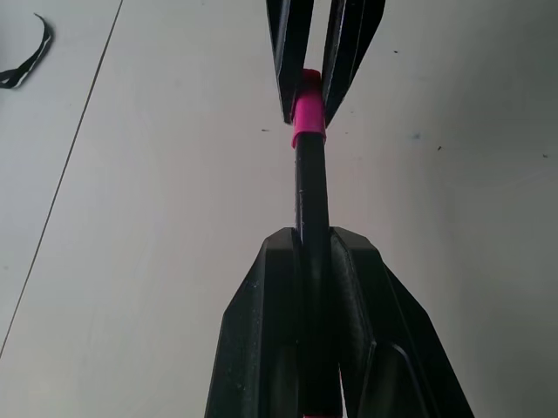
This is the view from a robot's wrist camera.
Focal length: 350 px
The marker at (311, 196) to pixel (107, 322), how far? Approx. 12.5 centimeters
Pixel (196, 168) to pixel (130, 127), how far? Approx. 5.8 centimeters
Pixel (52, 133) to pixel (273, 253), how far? Approx. 21.0 centimeters
